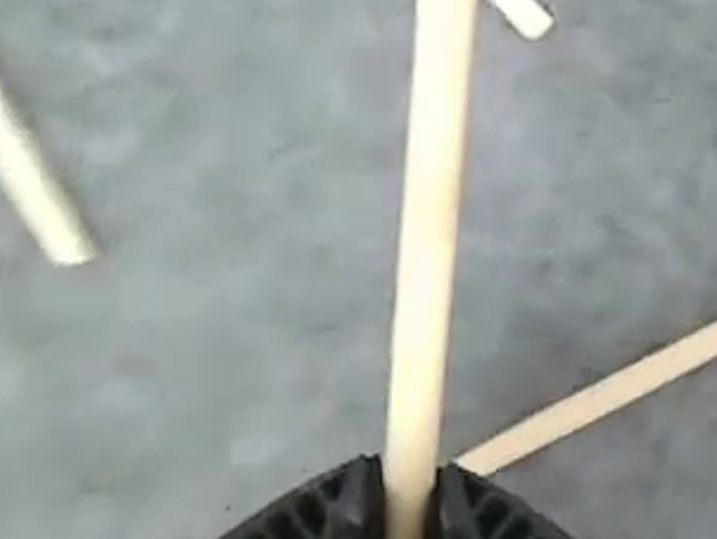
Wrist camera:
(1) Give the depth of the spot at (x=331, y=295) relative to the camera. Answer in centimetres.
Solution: 19.1 centimetres
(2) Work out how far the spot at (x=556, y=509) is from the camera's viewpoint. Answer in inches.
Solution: 7.6 inches
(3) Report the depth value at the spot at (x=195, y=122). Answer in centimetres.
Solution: 19.2 centimetres
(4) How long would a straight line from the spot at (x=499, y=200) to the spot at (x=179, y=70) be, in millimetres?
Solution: 61 millimetres
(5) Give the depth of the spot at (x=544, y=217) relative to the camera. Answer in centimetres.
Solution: 20.0 centimetres
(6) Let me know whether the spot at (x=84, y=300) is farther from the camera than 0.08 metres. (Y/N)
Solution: Y
